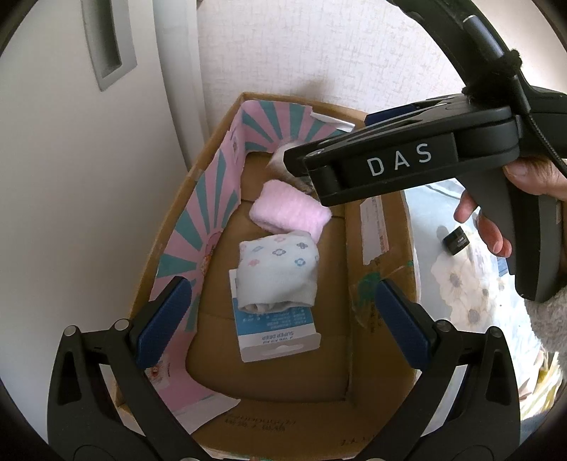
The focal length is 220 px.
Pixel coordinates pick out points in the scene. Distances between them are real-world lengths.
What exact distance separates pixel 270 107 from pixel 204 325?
26.4 centimetres

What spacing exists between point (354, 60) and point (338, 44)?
2.7 centimetres

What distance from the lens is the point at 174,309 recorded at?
3.39 inches

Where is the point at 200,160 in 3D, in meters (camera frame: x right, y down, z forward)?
(-0.069, -0.054, 0.170)

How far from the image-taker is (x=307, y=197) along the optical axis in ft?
0.835

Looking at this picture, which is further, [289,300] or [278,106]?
[278,106]

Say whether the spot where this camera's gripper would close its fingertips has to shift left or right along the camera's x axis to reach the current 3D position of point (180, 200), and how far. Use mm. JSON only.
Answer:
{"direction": "left", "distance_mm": 75}

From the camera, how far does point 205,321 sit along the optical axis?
0.640 feet

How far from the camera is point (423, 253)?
0.262 meters

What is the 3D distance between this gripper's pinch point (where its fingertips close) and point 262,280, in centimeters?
4.2

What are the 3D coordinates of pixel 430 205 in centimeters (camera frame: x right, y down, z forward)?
(25.1, -3.1, 31.0)

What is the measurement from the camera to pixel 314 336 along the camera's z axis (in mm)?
177

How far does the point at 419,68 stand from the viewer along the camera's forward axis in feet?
0.570

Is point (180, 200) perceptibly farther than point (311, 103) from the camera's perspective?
No

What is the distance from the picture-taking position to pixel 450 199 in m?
0.327

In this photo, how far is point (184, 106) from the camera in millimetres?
223

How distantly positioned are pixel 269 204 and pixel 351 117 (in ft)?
0.509

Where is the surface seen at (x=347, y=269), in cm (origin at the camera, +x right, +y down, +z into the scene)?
(7.3, 5.0, 23.4)

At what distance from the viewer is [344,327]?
0.666ft

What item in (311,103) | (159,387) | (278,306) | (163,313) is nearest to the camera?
(163,313)

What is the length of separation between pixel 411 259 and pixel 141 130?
0.275 meters

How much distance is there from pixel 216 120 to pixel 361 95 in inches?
8.09

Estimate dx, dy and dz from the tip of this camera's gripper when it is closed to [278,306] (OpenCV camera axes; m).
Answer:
(-0.003, 0.036, 0.047)

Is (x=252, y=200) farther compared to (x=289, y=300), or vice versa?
(x=252, y=200)

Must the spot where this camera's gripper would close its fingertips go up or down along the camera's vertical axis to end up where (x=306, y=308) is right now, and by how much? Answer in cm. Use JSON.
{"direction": "down", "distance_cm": 4.1}

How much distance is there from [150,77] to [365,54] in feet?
0.777

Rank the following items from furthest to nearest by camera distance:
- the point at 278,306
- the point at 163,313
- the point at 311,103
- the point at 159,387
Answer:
the point at 311,103, the point at 278,306, the point at 159,387, the point at 163,313
